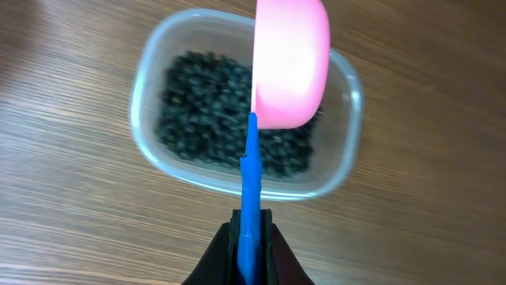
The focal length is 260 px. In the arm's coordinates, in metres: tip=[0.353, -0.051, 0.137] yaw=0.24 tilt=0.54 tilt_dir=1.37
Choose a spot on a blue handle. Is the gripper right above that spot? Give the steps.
Blue handle: pixel (248, 248)
Where the gripper would land: (249, 236)
Error right in the image ≈ -0.006 m
Error up in the image ≈ 0.004 m
Image right, in the arm's axes = (cos(yaw), sin(yaw)) = (cos(0.24), sin(0.24)) = (0.971, 0.238)
Image up, in the arm's axes = (-sin(yaw), cos(yaw)) = (-0.238, 0.971)
Move = error right · image right + error up · image up = -0.006 · (0.971, 0.238) + 0.004 · (-0.238, 0.971) = (-0.007, 0.002) m
Goal = tip + move = (0.353, -0.051) + (-0.007, 0.002) = (0.346, -0.049) m
Length of the move = √((-0.007)² + 0.002²) = 0.007 m
Lined up (within 0.02 m)? 0.007 < 0.02, so yes
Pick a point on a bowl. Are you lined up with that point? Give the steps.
Bowl: pixel (199, 30)
Where the gripper would land: (249, 236)
Error right in the image ≈ -0.016 m
Error up in the image ≈ 0.118 m
Image right, in the arm's axes = (cos(yaw), sin(yaw)) = (cos(0.24), sin(0.24)) = (0.971, 0.238)
Image up, in the arm's axes = (-sin(yaw), cos(yaw)) = (-0.238, 0.971)
Move = error right · image right + error up · image up = -0.016 · (0.971, 0.238) + 0.118 · (-0.238, 0.971) = (-0.044, 0.111) m
Goal = tip + move = (0.353, -0.051) + (-0.044, 0.111) = (0.309, 0.060) m
Length of the move = √((-0.044)² + 0.111²) = 0.119 m
Lined up (within 0.02 m)? 0.119 ≥ 0.02, so no
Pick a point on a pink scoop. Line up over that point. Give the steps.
Pink scoop: pixel (292, 34)
Where the gripper would land: (249, 236)
Error right in the image ≈ 0.021 m
Error up in the image ≈ 0.083 m
Image right, in the arm's axes = (cos(yaw), sin(yaw)) = (cos(0.24), sin(0.24)) = (0.971, 0.238)
Image up, in the arm's axes = (-sin(yaw), cos(yaw)) = (-0.238, 0.971)
Move = error right · image right + error up · image up = 0.021 · (0.971, 0.238) + 0.083 · (-0.238, 0.971) = (0.001, 0.086) m
Goal = tip + move = (0.353, -0.051) + (0.001, 0.086) = (0.354, 0.035) m
Length of the move = √(0.001² + 0.086²) = 0.086 m
Lined up already (within 0.02 m)? 0.086 ≥ 0.02, so no
